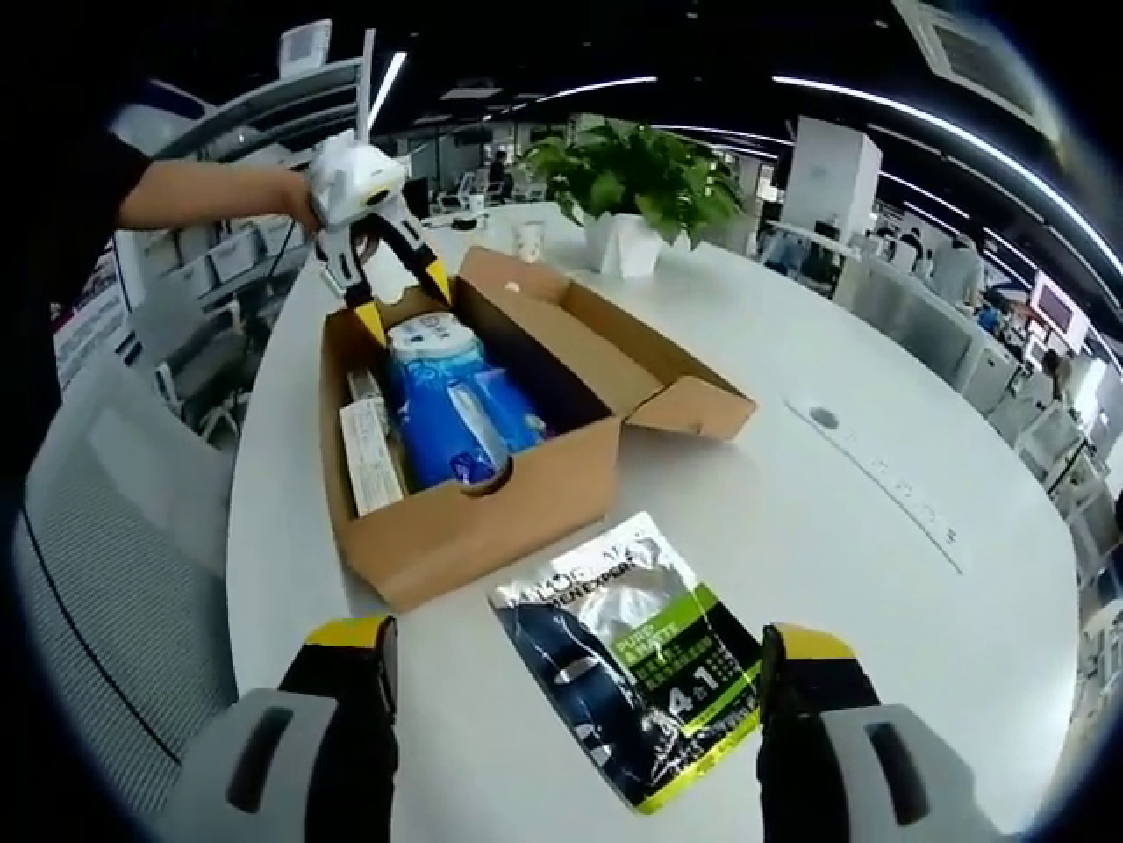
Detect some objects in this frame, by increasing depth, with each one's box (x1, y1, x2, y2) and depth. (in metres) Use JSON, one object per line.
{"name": "open cardboard box", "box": [319, 248, 755, 611], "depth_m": 0.177}
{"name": "silver face mask packet", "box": [490, 513, 760, 813], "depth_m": 0.181}
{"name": "small white box", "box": [339, 399, 404, 518], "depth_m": 0.183}
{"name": "blue plastic pouch", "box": [390, 313, 547, 488], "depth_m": 0.228}
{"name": "green potted plant", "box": [525, 125, 742, 277], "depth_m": 0.474}
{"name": "paper cup", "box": [514, 221, 544, 263], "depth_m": 0.645}
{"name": "gray mesh chair", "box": [432, 170, 476, 214], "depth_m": 4.083}

